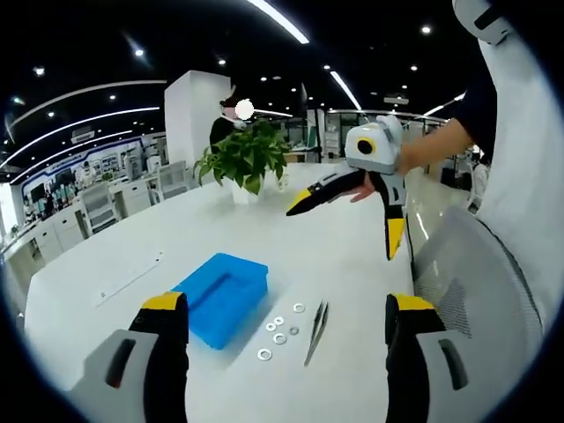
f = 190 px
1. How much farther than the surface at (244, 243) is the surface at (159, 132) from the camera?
405.2 centimeters
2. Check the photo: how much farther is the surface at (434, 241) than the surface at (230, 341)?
8.3 centimeters
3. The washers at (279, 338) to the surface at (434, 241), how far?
35.8 centimeters
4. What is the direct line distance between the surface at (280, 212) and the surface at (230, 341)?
50.0 centimeters
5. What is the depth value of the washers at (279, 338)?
22.9 centimeters
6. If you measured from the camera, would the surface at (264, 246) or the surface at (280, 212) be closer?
the surface at (264, 246)
